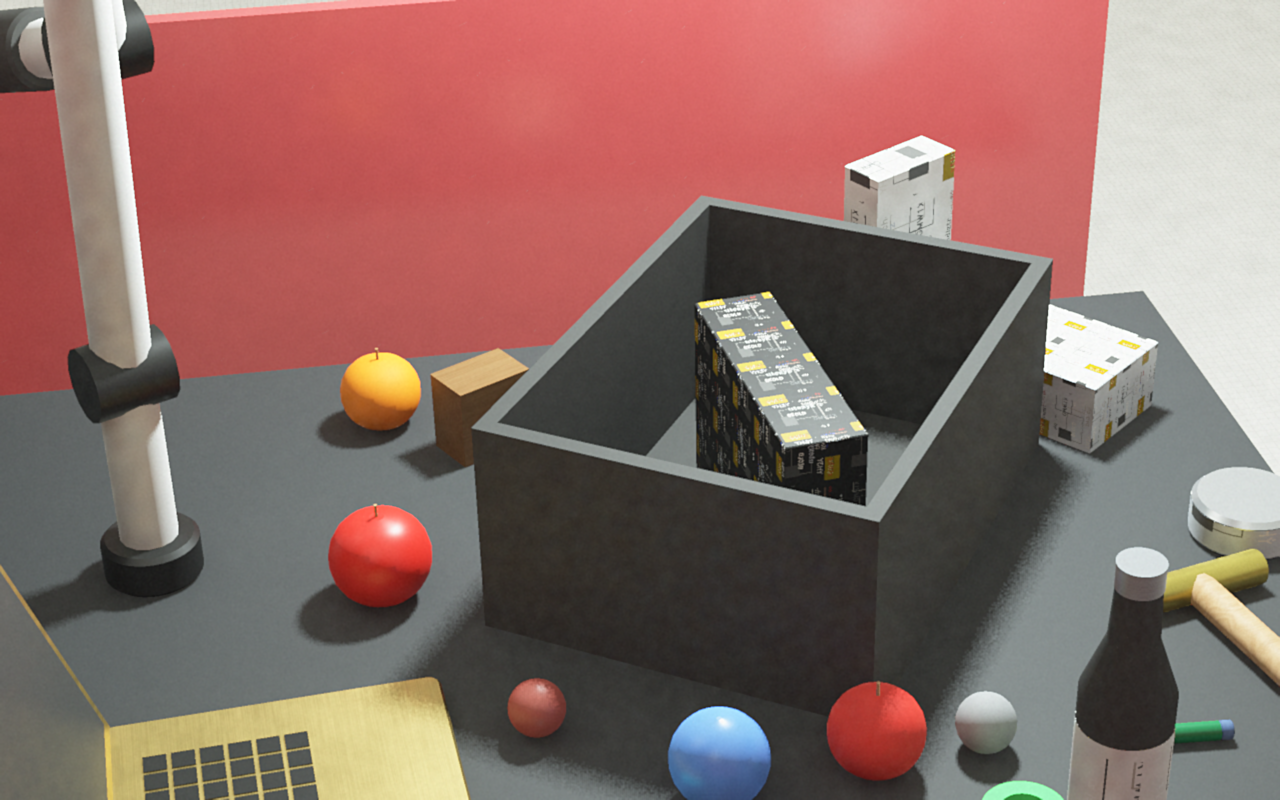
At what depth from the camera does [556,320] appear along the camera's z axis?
2.246 meters

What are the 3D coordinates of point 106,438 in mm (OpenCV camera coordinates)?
(-389, 28, 1679)

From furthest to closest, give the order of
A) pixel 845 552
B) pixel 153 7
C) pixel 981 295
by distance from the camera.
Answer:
pixel 153 7, pixel 981 295, pixel 845 552

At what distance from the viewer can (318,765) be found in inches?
60.52

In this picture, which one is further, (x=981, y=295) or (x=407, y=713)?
(x=981, y=295)

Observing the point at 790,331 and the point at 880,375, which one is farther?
the point at 880,375

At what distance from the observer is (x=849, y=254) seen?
186.1cm

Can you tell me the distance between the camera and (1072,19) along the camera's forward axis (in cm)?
216.4

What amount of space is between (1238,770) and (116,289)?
831mm

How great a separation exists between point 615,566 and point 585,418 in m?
0.177

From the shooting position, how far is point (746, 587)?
156.4cm

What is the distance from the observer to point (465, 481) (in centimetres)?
185.6

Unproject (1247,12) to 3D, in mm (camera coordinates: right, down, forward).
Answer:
(1138, -726, 4314)

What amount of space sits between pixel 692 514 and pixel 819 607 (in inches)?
4.16

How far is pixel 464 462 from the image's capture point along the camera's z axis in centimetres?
187.2

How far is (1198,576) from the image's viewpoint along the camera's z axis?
1677 millimetres

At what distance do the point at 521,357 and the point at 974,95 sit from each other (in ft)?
1.699
